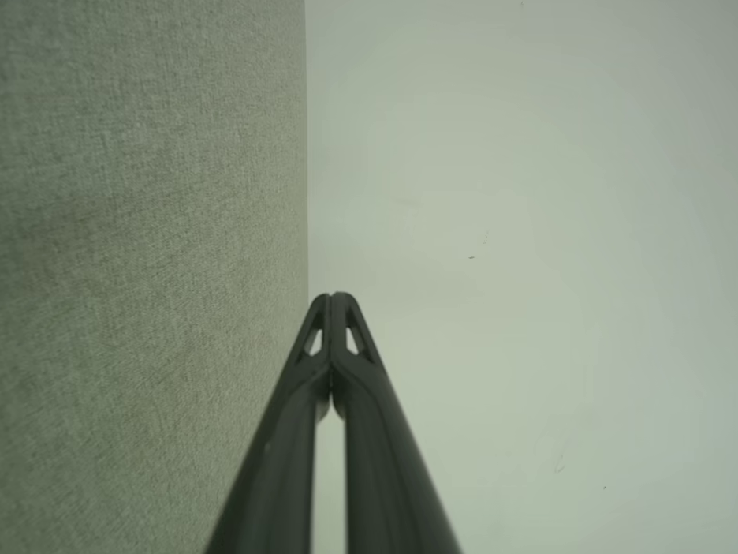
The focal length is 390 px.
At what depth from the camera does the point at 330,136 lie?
20.39 inches

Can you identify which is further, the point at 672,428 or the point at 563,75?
the point at 672,428

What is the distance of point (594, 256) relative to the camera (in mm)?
514

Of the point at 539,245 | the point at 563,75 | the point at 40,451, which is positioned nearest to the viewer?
the point at 40,451

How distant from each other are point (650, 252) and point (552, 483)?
37.5 cm

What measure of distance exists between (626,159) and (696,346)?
10.49 inches

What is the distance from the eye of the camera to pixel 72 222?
3.73 inches

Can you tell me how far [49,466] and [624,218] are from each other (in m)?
0.583

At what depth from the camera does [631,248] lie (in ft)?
1.663

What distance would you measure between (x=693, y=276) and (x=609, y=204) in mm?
143

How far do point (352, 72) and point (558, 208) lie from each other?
1.012 feet

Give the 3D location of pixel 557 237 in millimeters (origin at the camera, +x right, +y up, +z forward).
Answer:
(238, 49, 513)

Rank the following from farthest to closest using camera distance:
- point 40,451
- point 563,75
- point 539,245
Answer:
point 539,245, point 563,75, point 40,451

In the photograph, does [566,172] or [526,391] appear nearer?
[566,172]

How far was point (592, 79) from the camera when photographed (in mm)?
460

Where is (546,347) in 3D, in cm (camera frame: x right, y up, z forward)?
(24.5, -10.0, 55.5)

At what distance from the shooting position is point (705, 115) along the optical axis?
1.508ft

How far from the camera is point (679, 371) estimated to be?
1.763 feet

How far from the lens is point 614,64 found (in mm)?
453

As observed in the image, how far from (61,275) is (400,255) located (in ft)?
1.560

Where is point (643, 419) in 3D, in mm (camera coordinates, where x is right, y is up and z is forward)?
(391, -204, 566)

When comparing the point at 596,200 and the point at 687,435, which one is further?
the point at 687,435

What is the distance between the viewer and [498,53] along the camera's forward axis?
1.534ft
